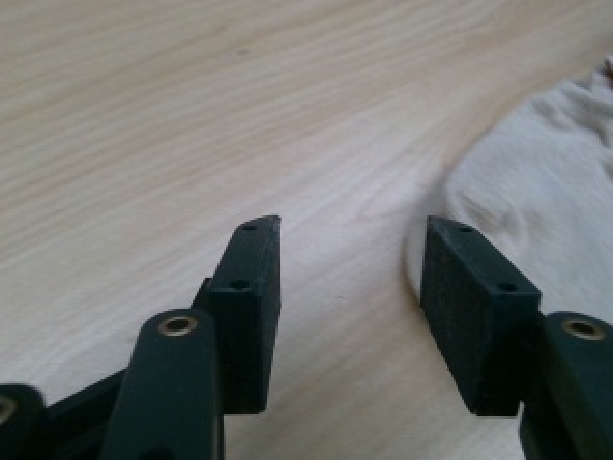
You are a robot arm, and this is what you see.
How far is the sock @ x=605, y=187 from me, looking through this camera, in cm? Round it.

Estimated at 18 centimetres.

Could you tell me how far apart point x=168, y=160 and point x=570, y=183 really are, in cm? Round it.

About 16 centimetres apart.

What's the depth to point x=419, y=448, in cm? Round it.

About 13 centimetres.

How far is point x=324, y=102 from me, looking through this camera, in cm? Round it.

Approximately 20 centimetres.

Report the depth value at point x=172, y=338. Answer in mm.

The depth is 67 millimetres.

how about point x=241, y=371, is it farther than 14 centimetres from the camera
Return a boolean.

false

